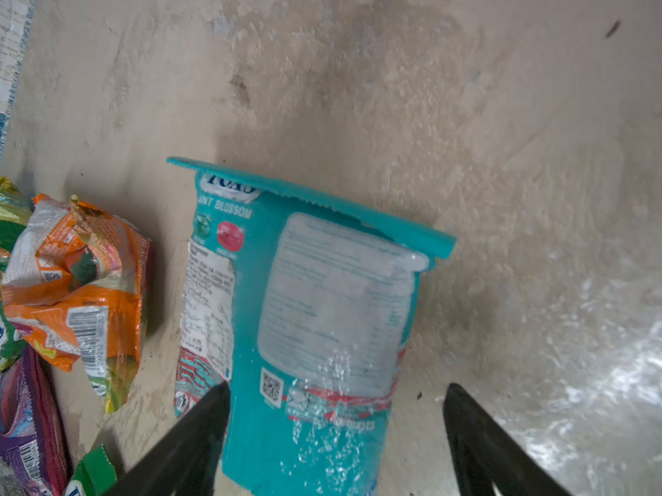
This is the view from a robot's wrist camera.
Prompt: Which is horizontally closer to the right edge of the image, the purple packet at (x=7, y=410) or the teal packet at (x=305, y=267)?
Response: the teal packet

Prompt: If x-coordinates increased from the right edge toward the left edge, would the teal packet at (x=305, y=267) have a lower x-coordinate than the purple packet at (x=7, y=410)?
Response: yes

